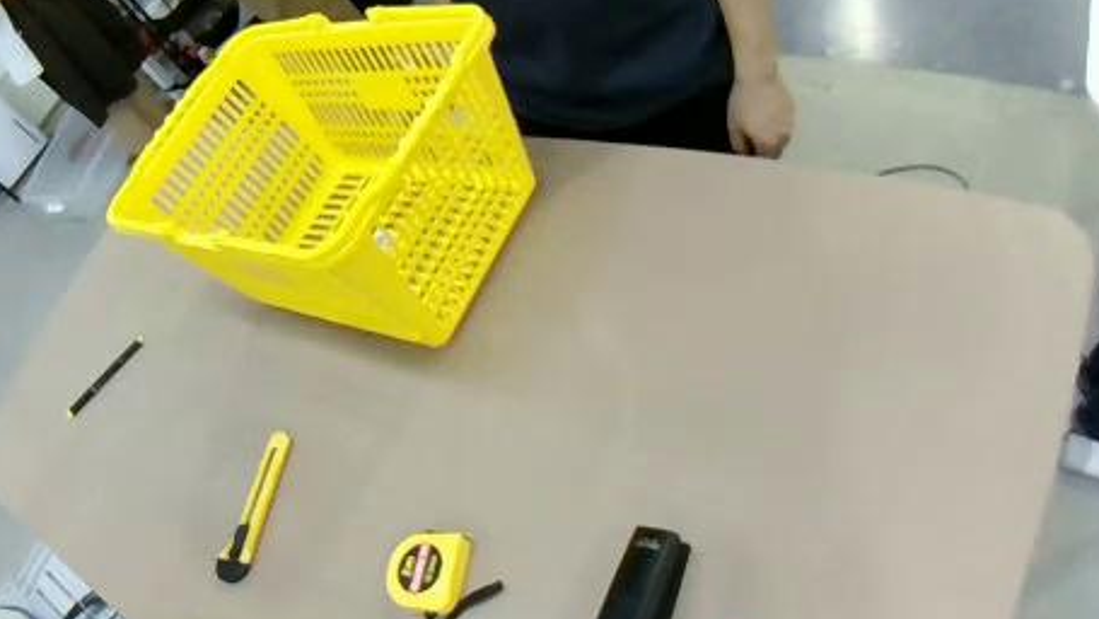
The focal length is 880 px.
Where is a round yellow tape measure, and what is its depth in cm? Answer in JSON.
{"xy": [428, 576], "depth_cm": 63.3}
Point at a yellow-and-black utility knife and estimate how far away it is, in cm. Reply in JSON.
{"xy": [252, 506], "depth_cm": 76.7}
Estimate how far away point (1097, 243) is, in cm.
135.5
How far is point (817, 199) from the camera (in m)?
0.644
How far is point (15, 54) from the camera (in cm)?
201.5
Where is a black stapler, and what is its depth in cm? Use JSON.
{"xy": [634, 615], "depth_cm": 51.8}
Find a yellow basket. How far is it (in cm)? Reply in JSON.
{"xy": [329, 163], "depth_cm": 94.6}
